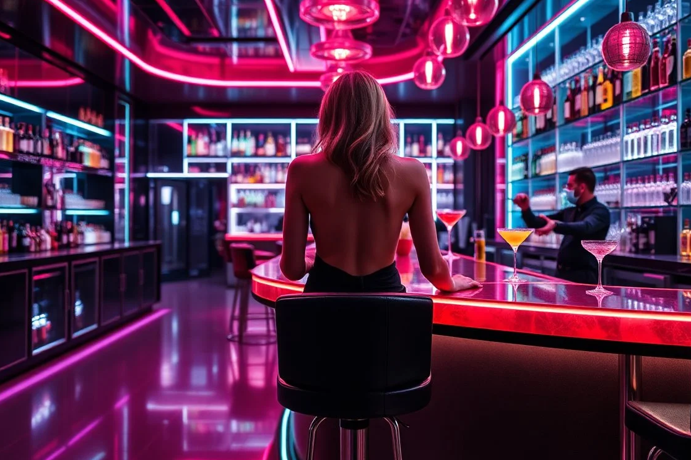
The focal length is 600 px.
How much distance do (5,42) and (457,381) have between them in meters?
5.21

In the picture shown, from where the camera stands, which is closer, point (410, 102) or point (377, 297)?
point (377, 297)

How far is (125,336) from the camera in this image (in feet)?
20.2

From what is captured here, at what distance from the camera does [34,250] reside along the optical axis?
18.8 feet

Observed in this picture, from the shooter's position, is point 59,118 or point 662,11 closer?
point 662,11

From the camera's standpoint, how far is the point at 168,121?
10.0 meters

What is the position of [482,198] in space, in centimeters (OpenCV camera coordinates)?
(200, -46, 882)

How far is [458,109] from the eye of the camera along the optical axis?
30.5 ft

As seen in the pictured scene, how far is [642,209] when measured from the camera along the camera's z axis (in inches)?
191

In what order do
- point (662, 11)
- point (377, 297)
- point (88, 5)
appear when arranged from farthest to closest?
point (88, 5), point (662, 11), point (377, 297)

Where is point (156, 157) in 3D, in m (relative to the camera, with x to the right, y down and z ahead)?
(-3.15, -1.21, 10.09)

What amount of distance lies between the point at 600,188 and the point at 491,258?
2.36 meters

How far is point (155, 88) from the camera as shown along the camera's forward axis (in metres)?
8.62

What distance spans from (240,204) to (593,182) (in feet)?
21.9

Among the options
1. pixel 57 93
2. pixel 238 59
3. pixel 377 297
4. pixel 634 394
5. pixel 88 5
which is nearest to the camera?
pixel 377 297

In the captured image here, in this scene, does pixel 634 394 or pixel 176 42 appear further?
pixel 176 42

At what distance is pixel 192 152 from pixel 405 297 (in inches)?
365

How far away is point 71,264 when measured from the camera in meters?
5.46

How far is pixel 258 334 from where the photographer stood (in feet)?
19.8

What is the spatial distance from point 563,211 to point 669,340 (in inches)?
121

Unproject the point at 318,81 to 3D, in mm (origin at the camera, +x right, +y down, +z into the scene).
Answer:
(-379, -2100, 8501)

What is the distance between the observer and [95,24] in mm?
5855

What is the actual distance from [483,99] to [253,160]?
381 cm
